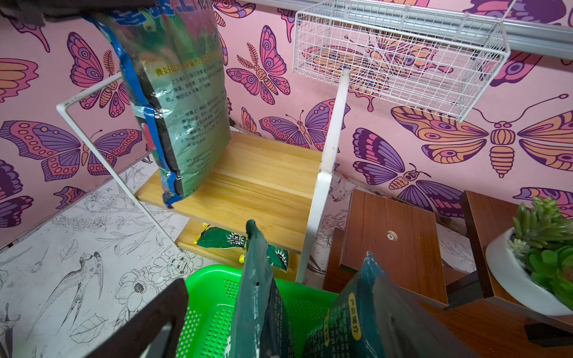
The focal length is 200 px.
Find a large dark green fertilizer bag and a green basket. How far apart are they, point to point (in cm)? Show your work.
Large dark green fertilizer bag: at (164, 39), depth ≈ 17.3 cm
Green basket: at (212, 285), depth ≈ 37.3 cm
Gap across the image ≈ 30.0 cm
Depth gap = 37.3 − 17.3 = 20.0 cm
Straight-line distance = √(gap across the image² + depth gap²) = √(30.0² + 20.0²) = 36.1 cm
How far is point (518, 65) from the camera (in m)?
0.340
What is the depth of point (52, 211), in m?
0.576
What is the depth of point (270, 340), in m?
0.143
